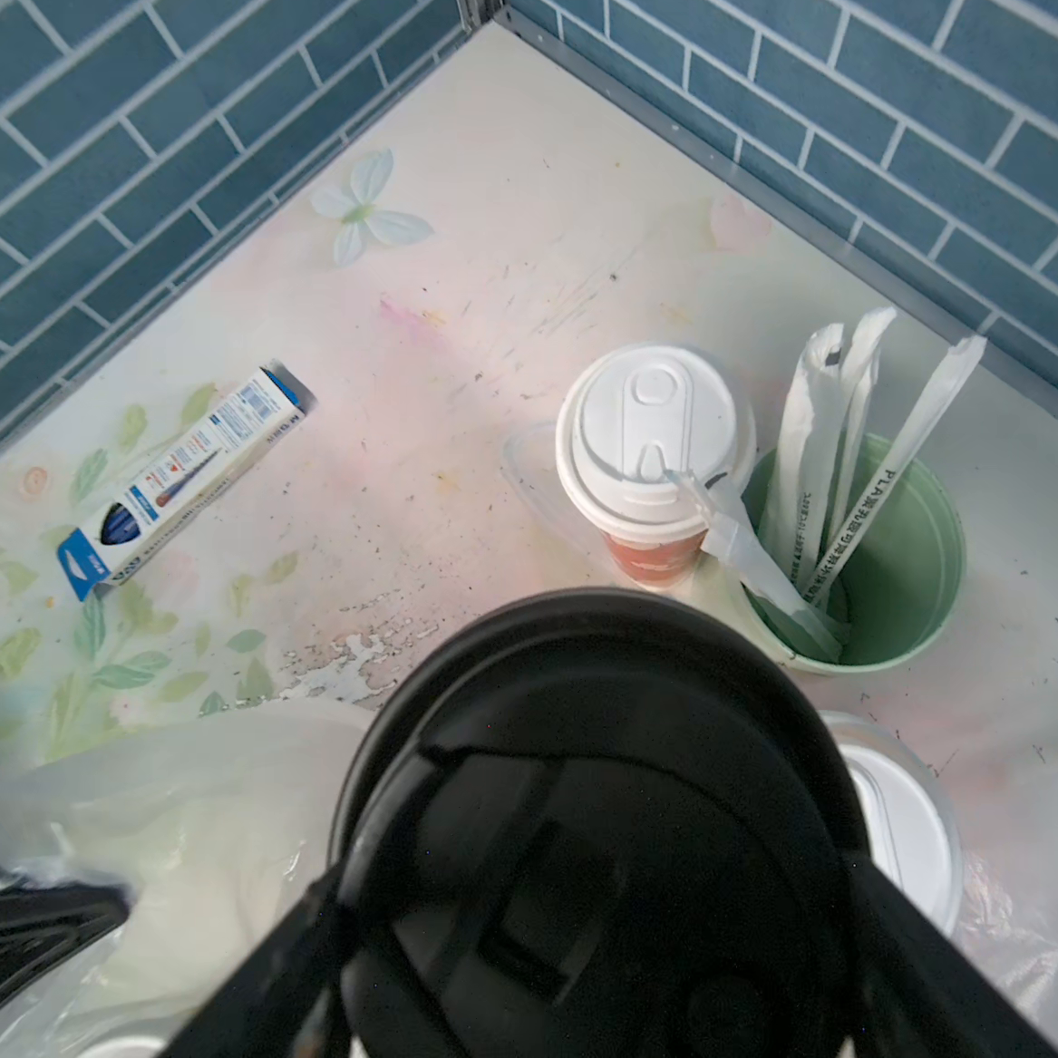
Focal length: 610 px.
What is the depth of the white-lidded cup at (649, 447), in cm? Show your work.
Physical size ≈ 8.6 cm
Endpoints: (601, 531), (701, 357)
Size in the image = √((701 − 601)² + (531 − 357)²) = 201 px
Distance from the camera = focal length × physical size ÷ size in the image = 610 × 8.6 ÷ 201 = 26.1 cm
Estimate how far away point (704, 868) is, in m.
0.08
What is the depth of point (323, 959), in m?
0.08
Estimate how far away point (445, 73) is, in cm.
57.9
